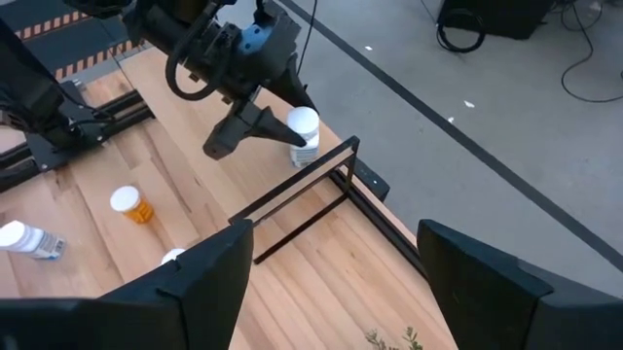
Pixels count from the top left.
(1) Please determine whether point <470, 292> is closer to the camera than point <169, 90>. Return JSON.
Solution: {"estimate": true}
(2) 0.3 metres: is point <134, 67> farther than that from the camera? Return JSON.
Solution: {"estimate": true}
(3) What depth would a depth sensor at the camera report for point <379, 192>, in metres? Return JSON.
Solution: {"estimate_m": 1.033}
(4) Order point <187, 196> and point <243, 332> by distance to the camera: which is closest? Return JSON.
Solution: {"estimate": "point <243, 332>"}
